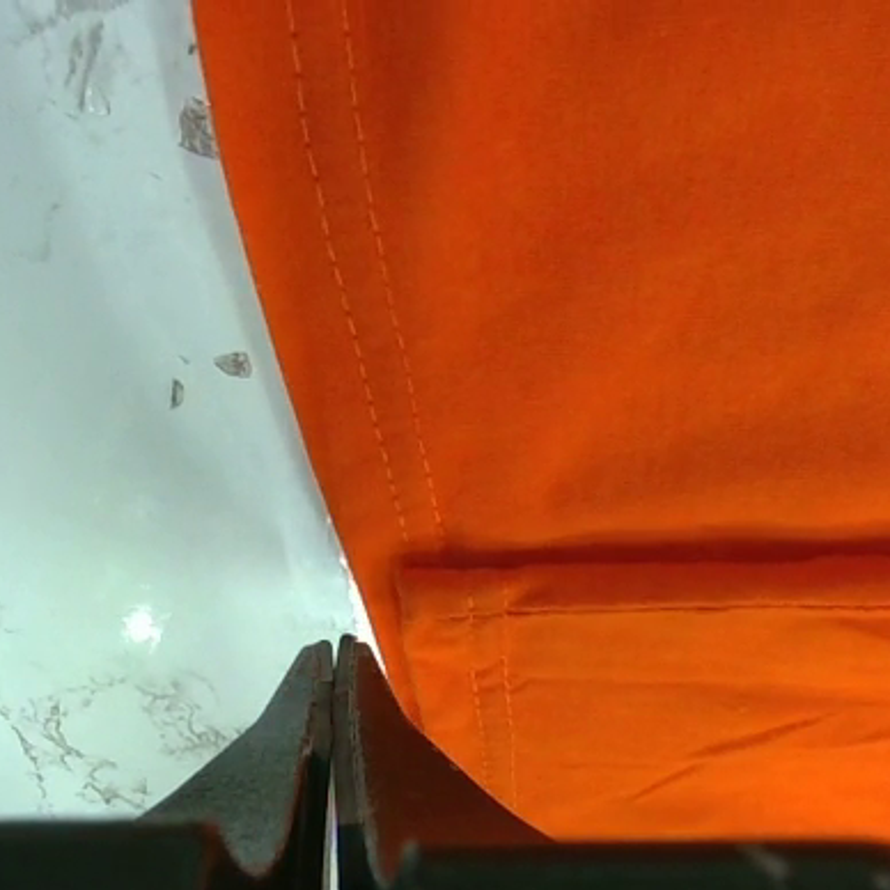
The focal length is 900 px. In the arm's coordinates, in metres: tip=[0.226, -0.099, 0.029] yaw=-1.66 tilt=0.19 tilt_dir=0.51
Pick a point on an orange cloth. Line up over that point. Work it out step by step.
Orange cloth: at (664, 303)
Spot straight below the gripper: (347, 573)
Gap right in the picture ≈ 0.043 m
Gap up in the picture ≈ 0.059 m
Picture right, in the arm's axes = (cos(yaw), sin(yaw)) = (cos(-1.66), sin(-1.66)) = (-0.089, -0.996)
Picture up, in the arm's axes = (-sin(yaw), cos(yaw)) = (0.996, -0.089)
Move = gap right × picture right + gap up × picture up = 0.043 × (-0.089, -0.996) + 0.059 × (0.996, -0.089) = (0.055, -0.048) m
New position = tip + move = (0.226, -0.099) + (0.055, -0.048) = (0.281, -0.147) m
Length of the move = √(0.055² + (-0.048)²) = 0.073 m
Lined up already (within 0.02 m)? 0.073 ≥ 0.02, so no
